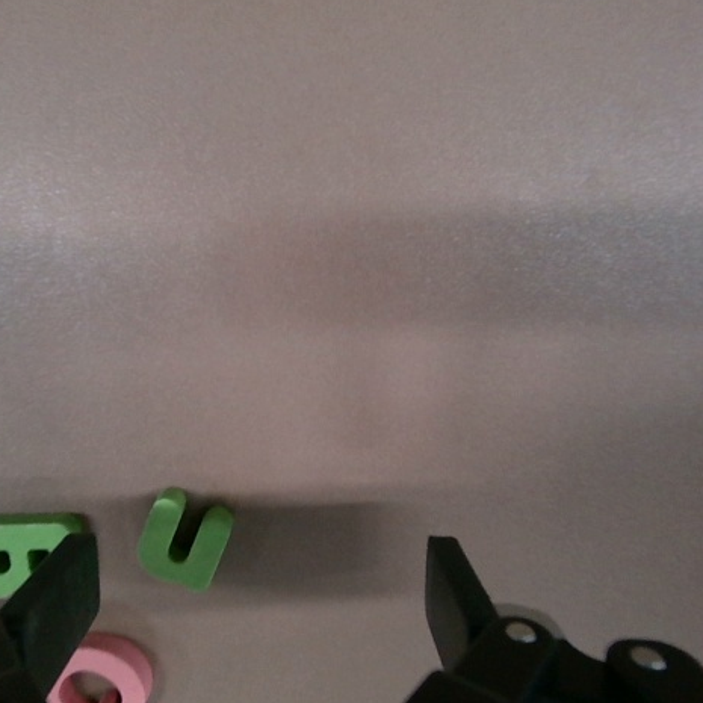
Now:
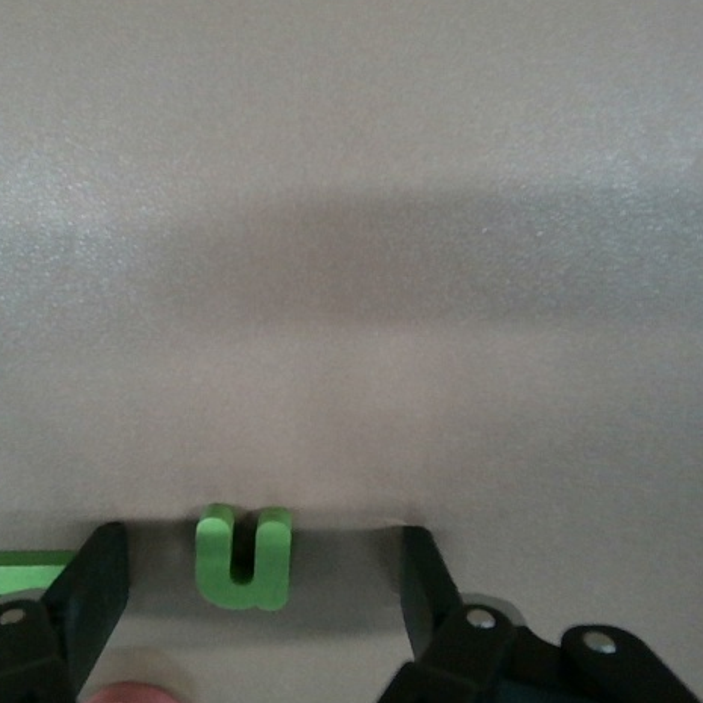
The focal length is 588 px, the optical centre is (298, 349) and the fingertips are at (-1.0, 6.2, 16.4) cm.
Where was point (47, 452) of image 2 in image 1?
[29, 426]
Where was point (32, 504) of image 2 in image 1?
[18, 471]
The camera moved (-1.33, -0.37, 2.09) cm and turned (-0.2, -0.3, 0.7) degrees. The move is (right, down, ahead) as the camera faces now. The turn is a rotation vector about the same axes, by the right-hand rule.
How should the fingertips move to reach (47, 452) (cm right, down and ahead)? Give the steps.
Same point in image 1: (29, 426)
Lens distortion: small
With the camera's turn undone = (29, 426) rotated by (0.2, 0.3, -0.7) degrees = (34, 427)
Disparity in y = 427 - 452 = -25 px
Pixels from centre = 427 - 349 = 78 px
Depth = (focal length * move down - pixels from centre * move ahead) / disparity = (588 * (-0.37) - 78 * 2.09) / (-25) = (-217.56 - 163.02) / (-25) = -380.58 / (-25) = 15.2 cm
Right of the camera = (x - centre x) * depth / focal length = (47 - 298) * 15.2 / 588 = -6.5 cm
Down from the camera = (y - centre y) * depth / focal length = (452 - 349) * 15.2 / 588 = 2.7 cm
Offset = (right, down, depth) - fingertips = (-6.5, 2.7, 15.2) - (-1.0, 6.2, 16.4) = (-5.5, -3.5, -1.2) cm
Between the fingers? no
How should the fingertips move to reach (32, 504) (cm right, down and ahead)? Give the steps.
Same point in image 1: (18, 471)
Lens distortion: small
With the camera's turn undone = (18, 471) rotated by (0.2, 0.3, -0.7) degrees = (23, 472)
Disparity in y = 472 - 504 = -32 px
Pixels from centre = 472 - 349 = 123 px
Depth = (focal length * move down - pixels from centre * move ahead) / disparity = (588 * (-0.37) - 123 * 2.09) / (-32) = (-217.56 - 257.07) / (-32) = -474.63 / (-32) = 14.8 cm
Right of the camera = (x - centre x) * depth / focal length = (32 - 298) * 14.8 / 588 = -6.7 cm
Down from the camera = (y - centre y) * depth / focal length = (504 - 349) * 14.8 / 588 = 3.9 cm
Offset = (right, down, depth) - fingertips = (-6.7, 3.9, 14.8) - (-1.0, 6.2, 16.4) = (-5.7, -2.3, -1.6) cm
Between the fingers? no
